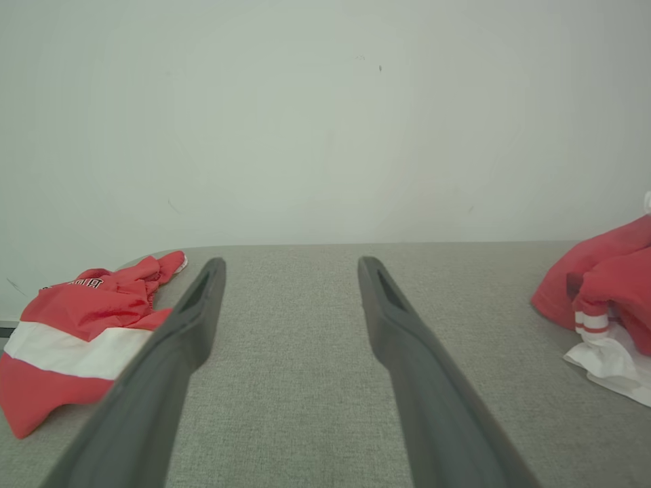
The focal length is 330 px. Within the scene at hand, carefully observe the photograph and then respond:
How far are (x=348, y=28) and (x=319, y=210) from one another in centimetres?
30.2

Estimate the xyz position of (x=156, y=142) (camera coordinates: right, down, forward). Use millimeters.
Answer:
(-314, -190, 584)

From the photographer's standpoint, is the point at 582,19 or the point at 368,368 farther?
the point at 582,19

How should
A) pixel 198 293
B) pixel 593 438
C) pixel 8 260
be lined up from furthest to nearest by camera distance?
pixel 8 260 → pixel 593 438 → pixel 198 293

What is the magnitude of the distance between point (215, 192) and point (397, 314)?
0.591 meters

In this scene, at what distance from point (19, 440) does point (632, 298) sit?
467mm

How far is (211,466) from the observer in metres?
0.199

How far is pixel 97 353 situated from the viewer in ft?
0.739

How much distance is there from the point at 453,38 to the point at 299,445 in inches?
23.91

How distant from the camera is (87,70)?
53.4 centimetres

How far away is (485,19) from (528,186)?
11.43 inches

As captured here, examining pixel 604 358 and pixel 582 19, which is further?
pixel 582 19

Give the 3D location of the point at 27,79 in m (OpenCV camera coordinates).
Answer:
(-0.541, -0.304, 0.532)

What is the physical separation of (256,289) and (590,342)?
12.03 inches

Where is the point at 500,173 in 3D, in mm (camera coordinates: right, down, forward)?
(314, -127, 627)

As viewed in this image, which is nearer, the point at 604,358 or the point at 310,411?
the point at 310,411

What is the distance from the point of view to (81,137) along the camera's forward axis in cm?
57.5

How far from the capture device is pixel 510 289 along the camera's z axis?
36.9 centimetres

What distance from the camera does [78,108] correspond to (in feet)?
1.820

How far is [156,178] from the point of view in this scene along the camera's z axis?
609 mm

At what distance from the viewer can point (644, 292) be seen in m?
0.247

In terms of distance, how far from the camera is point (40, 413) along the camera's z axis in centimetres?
21.0

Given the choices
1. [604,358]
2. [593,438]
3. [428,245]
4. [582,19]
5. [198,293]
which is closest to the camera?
[198,293]
